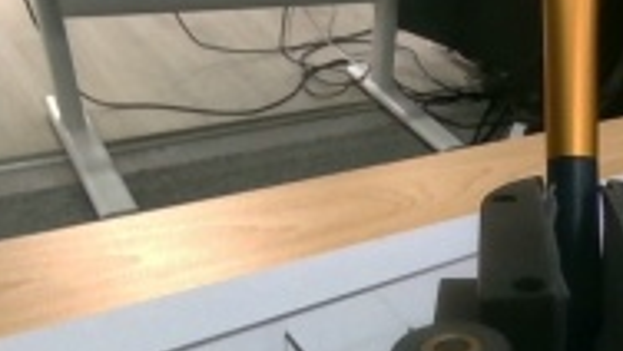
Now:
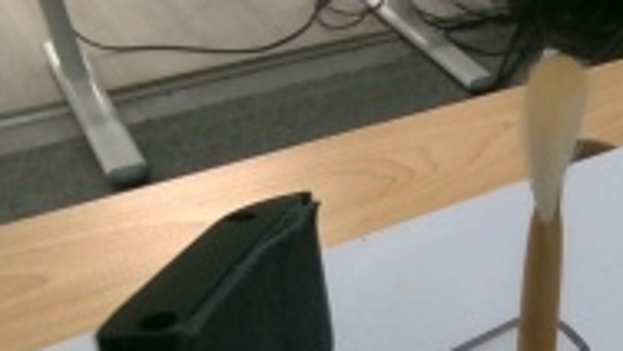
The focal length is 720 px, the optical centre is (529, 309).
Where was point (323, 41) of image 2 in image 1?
[308, 107]
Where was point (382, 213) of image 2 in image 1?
[390, 227]
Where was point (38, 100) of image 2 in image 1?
[36, 149]
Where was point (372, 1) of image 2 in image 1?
[356, 74]
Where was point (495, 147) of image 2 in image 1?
[477, 185]
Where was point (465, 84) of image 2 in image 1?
[440, 150]
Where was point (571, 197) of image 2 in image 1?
hidden
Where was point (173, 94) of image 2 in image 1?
[166, 148]
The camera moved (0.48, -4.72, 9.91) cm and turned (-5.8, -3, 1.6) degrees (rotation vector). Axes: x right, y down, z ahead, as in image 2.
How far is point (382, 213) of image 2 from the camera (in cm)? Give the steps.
In image 1: (390, 227)
Lens distortion: small
Corrected for the turn = (390, 227) rotated by (5.8, 3, -1.6) degrees = (424, 157)
Shift in y = 157 - 213 = -56 px
Pixels from centre = 157 - 309 = -152 px
Depth = (focal length · move down - pixels from centre · move ahead) / shift = (720 · (-4.72) - (-152) · 9.91) / (-56) = (-3398.4 - (-1506.32)) / (-56) = -1892.08 / (-56) = 33.8 cm
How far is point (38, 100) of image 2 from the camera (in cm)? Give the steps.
In image 1: (36, 149)
Lens distortion: too large to triangulate
Estimated depth ≈ 142.3 cm
